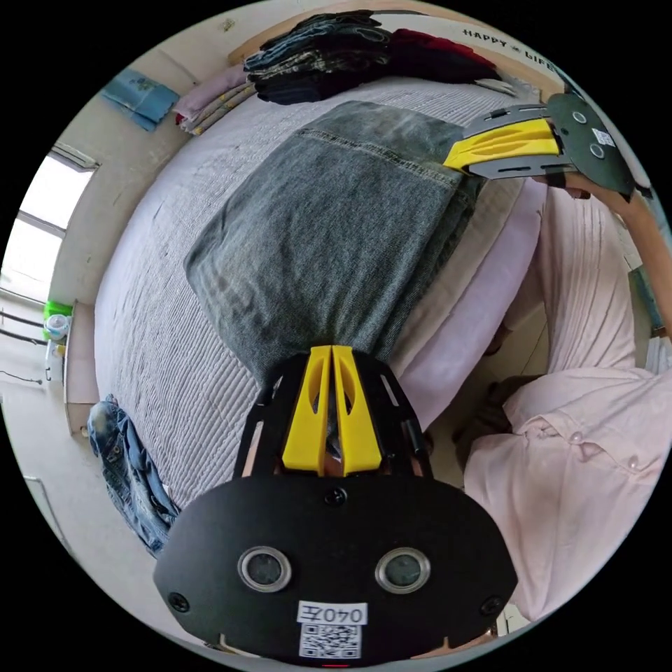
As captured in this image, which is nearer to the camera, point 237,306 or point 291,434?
point 291,434

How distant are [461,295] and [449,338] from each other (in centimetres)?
4.7

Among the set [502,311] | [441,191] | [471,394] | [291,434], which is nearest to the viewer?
[291,434]

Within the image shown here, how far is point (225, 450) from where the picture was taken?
0.224 meters

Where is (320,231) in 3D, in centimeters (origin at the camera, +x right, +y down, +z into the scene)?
(-1.7, -10.2, 16.5)

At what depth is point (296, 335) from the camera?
6.74 inches

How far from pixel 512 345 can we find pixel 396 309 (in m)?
0.754

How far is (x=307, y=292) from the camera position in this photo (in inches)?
6.66

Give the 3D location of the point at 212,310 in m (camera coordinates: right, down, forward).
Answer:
(-0.148, -0.036, 0.200)

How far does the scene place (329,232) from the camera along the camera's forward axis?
0.536ft

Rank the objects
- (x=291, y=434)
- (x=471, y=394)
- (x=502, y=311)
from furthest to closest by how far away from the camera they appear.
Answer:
(x=471, y=394) > (x=502, y=311) > (x=291, y=434)

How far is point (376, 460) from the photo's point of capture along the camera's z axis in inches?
2.43

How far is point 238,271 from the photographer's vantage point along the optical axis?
19.0 cm

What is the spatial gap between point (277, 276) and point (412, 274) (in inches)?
4.81

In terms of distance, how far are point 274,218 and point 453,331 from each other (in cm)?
21.9

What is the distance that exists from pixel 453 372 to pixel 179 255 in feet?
1.832

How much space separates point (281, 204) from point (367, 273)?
0.418ft

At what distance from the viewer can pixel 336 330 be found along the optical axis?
165 millimetres

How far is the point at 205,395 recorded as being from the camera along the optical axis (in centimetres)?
23.8

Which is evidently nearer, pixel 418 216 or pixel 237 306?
pixel 418 216

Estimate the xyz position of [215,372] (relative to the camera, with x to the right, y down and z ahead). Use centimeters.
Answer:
(-17.0, 4.2, 23.6)

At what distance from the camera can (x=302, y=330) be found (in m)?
0.170

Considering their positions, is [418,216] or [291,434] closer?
[291,434]
